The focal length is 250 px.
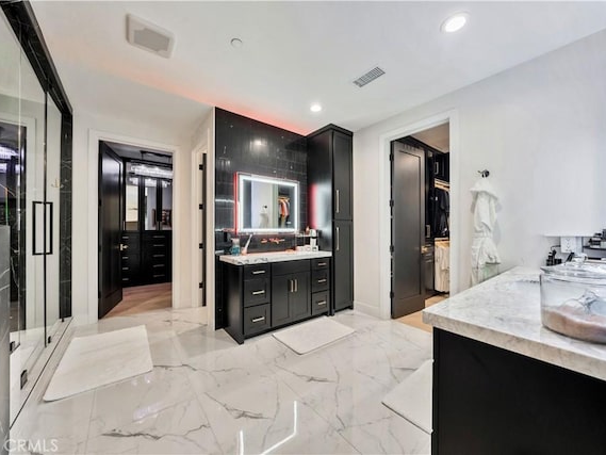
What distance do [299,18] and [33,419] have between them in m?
3.17

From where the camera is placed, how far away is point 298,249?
11.7 feet

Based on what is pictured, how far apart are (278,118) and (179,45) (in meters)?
1.48

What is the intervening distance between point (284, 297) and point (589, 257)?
2.57 meters

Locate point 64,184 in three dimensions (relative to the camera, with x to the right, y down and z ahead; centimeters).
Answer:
(-291, -52, 296)

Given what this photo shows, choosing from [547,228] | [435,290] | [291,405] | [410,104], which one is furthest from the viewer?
[435,290]

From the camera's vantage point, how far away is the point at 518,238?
2.17 m

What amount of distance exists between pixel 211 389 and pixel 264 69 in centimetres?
272

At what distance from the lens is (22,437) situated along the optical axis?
142cm

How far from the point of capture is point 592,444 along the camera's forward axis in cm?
58

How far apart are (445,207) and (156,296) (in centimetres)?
543

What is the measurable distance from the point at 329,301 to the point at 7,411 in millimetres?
2853

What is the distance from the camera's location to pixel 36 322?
2350 millimetres

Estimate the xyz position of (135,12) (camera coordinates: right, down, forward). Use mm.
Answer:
(-1137, -1459, 1656)

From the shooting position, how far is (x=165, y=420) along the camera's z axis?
155 centimetres

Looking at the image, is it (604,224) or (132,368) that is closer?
(604,224)

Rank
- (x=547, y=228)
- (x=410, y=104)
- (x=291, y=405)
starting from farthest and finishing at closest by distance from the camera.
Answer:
(x=410, y=104), (x=547, y=228), (x=291, y=405)

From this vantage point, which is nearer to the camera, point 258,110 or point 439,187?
point 258,110

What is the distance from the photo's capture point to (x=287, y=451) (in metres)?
1.35

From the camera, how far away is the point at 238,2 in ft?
5.20

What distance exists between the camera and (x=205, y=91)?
260cm

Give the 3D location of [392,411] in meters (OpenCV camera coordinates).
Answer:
(0.59, 1.22, 1.63)

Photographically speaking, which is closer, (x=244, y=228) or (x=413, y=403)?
(x=413, y=403)
